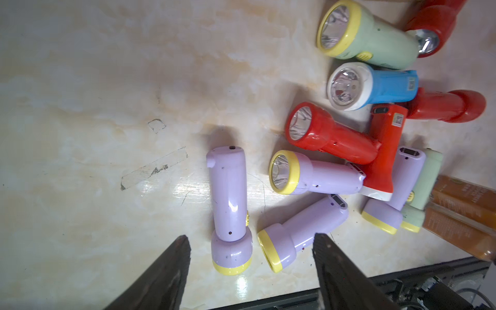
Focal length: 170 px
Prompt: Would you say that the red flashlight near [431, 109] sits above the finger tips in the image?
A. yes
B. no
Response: A

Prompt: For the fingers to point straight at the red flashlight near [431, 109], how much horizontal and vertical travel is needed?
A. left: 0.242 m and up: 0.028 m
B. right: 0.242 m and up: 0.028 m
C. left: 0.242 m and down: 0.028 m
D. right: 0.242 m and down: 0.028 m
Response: B

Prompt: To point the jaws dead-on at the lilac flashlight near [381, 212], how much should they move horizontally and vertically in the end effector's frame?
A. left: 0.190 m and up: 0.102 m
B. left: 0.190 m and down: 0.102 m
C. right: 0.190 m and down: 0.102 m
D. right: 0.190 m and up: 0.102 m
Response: C

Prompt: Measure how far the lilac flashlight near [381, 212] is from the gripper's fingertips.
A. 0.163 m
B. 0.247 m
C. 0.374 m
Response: B

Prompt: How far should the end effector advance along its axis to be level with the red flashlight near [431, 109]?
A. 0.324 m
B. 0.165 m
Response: B

